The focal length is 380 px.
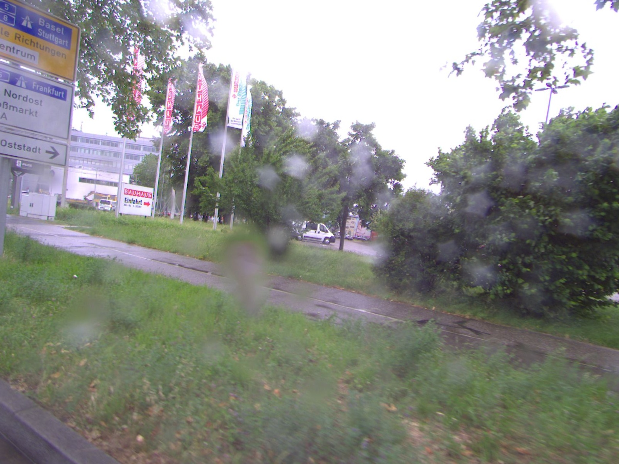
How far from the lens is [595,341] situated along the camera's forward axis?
7.23 meters

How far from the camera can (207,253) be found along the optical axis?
550 inches

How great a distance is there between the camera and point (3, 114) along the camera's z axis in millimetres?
7572

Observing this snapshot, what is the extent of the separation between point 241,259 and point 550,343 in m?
9.63

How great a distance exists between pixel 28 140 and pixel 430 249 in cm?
935

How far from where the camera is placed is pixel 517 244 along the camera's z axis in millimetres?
8174

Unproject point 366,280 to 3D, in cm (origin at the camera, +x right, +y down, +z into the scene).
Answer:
(180, 148, 1198)

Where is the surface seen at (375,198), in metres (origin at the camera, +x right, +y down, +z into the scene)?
(3.55, -1.71, 20.38)

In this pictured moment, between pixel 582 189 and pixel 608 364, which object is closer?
pixel 608 364

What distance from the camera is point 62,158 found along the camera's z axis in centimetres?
839

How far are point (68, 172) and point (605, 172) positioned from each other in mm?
10877

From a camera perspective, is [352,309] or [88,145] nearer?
[352,309]

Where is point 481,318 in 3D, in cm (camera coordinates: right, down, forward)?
(382, 184, 829)

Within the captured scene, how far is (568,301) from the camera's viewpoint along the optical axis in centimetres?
783

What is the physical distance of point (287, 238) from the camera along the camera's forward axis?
13.9 meters

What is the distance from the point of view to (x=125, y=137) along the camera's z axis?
35.7 feet

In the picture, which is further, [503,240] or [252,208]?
[252,208]

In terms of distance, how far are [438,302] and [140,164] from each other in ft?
25.5

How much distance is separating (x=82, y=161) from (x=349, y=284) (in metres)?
6.97

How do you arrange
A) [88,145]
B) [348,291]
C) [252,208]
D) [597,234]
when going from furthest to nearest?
1. [252,208]
2. [348,291]
3. [88,145]
4. [597,234]

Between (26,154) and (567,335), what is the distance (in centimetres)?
1141

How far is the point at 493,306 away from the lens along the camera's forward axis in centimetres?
915

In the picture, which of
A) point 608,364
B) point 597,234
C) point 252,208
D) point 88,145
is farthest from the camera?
point 252,208
